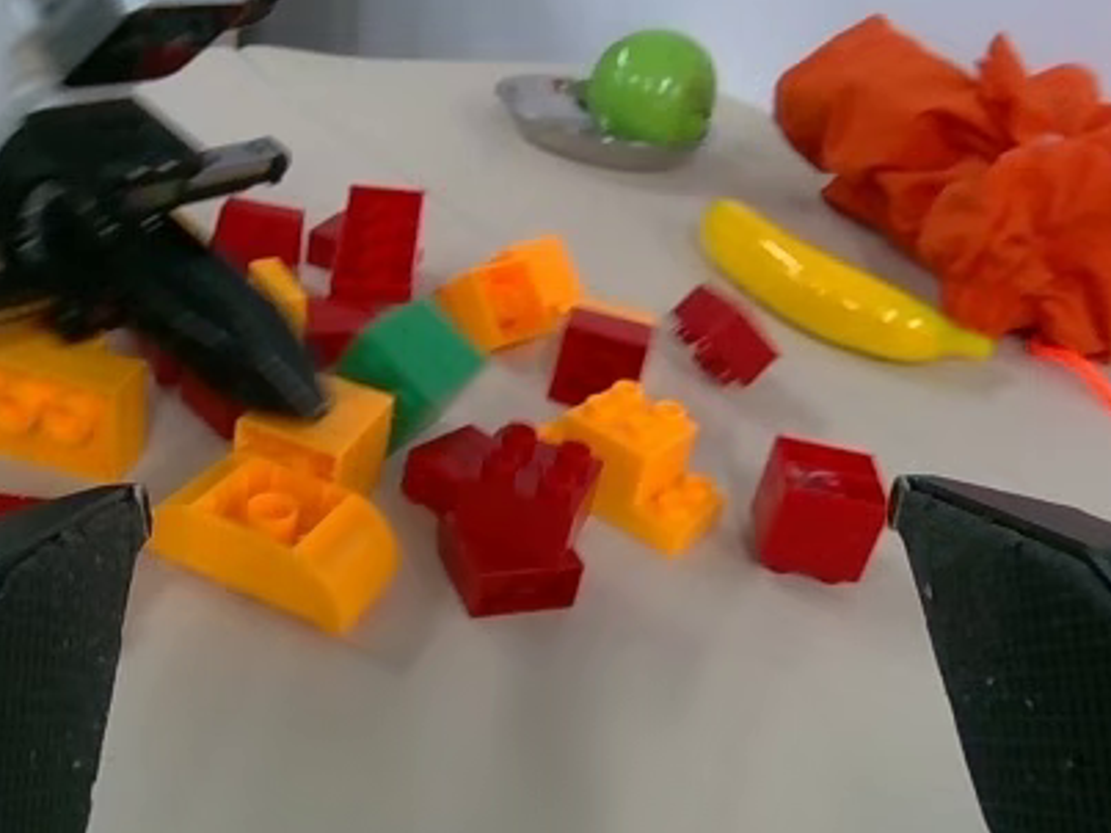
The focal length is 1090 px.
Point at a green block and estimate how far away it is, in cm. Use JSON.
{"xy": [409, 351], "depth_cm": 34.0}
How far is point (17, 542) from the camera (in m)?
0.080
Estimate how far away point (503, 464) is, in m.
0.291
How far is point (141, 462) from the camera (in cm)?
31.1
